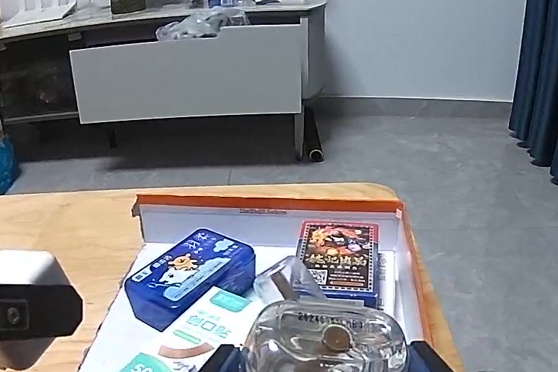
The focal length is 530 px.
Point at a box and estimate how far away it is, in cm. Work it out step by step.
Pixel: (203, 261)
Opposite edges: (130, 302), (250, 247)
Apparent size = √((250 - 130)² + (302 - 247)²) = 132 px
Actual size ≈ 9.7 cm
Distance from the camera = focal length × actual size / apparent size = 530 × 9.7 / 132 = 38.9 cm
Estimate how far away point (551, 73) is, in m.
1.381
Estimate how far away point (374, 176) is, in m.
1.432
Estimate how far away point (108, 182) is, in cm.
139.3
